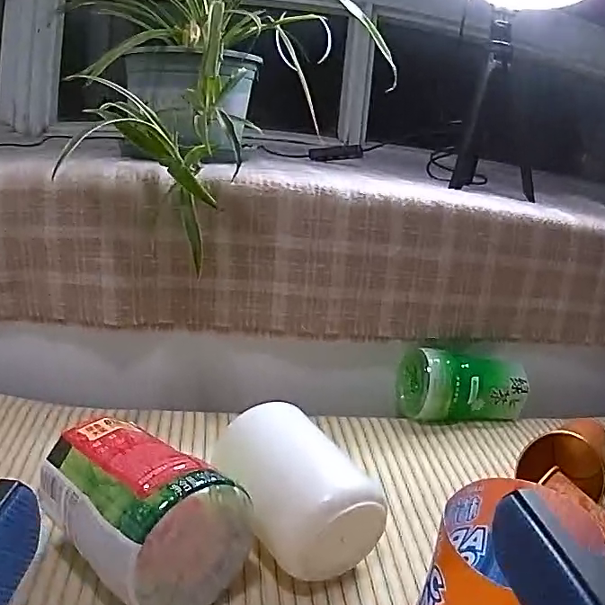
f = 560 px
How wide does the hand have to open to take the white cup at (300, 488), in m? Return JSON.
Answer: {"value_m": 0.067}
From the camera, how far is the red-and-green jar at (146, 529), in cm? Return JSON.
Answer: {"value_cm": 22.3}
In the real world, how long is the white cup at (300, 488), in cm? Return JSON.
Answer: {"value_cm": 11.1}
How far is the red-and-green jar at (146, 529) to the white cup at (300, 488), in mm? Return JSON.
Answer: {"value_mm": 89}
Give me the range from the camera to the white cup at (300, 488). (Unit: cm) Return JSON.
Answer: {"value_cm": 27.9}
